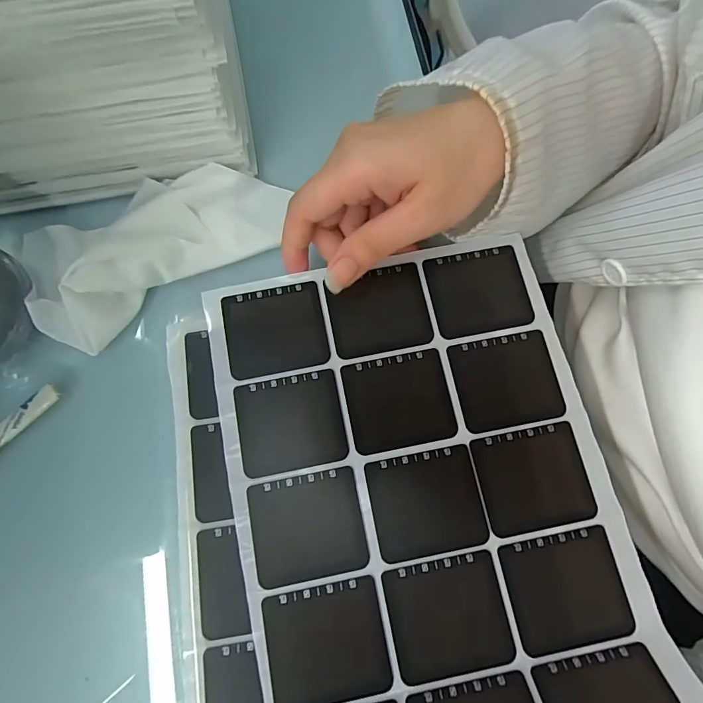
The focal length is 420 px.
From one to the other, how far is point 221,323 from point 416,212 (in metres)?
0.122

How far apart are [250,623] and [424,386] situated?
5.68 inches

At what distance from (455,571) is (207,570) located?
0.400ft

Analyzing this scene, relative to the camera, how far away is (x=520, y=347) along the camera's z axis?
0.236 m

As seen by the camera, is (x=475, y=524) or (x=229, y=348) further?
(x=229, y=348)

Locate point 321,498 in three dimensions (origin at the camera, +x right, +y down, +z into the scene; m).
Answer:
(-0.015, 0.075, 0.216)

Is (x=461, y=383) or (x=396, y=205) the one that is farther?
(x=461, y=383)

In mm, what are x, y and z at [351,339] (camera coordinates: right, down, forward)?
(0, -7, 238)

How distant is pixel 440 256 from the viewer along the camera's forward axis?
249mm

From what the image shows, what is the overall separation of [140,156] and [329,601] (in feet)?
0.878

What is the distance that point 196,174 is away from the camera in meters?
0.264

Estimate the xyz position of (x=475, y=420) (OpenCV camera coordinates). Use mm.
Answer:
(66, 37, 227)

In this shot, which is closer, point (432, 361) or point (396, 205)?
point (396, 205)

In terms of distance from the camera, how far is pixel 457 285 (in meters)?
0.246

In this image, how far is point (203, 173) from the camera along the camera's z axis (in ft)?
0.866

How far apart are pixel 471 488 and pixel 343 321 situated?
0.370ft

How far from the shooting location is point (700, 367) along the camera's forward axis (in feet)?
0.697

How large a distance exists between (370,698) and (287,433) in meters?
0.127

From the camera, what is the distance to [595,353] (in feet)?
0.971

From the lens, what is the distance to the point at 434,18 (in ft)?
2.038

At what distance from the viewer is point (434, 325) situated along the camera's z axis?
0.239 m
